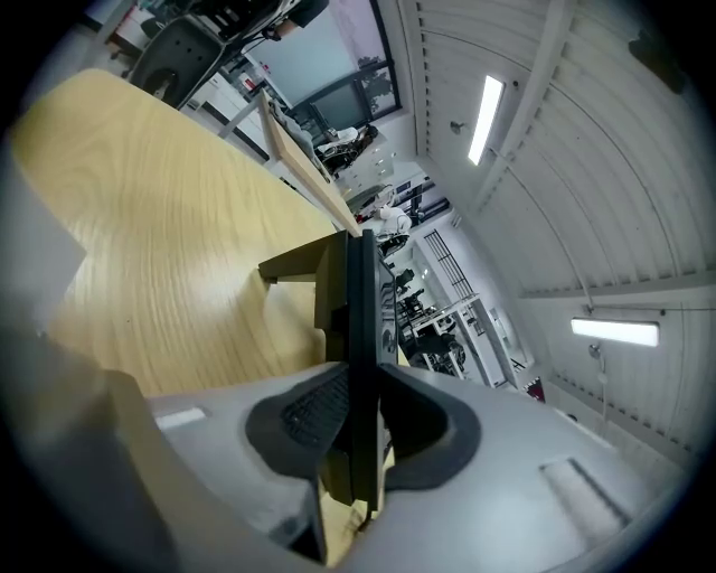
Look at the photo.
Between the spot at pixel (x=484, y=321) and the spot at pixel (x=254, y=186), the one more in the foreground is the spot at pixel (x=254, y=186).
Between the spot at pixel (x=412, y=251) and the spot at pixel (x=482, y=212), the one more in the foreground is the spot at pixel (x=482, y=212).
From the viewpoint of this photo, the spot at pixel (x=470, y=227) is 2.44m away.
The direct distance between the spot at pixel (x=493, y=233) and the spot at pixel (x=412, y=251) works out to 3.34m.
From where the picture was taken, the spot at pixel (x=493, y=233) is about 2.15m away.
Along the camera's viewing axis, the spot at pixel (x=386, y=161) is 2.23m out.
